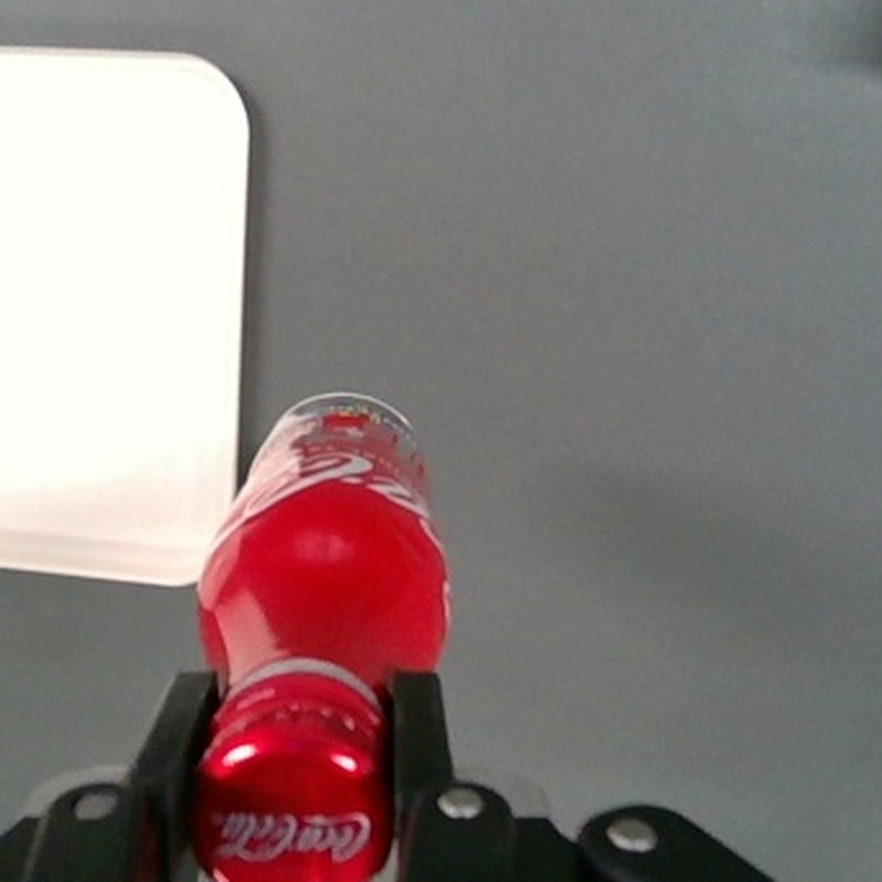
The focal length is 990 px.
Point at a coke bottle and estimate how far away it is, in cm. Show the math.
Pixel: (322, 585)
Opposite edges: (207, 651), (439, 657)
Size in pixels = sqrt((439 - 207)^2 + (657 - 651)^2) = 232 px
Actual size: about 4.1 cm
Distance = focal length * actual size / size in pixels = 990 * 4.1 / 232 = 17.5 cm
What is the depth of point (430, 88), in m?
0.45
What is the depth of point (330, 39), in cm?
45.5
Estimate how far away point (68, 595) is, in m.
0.52
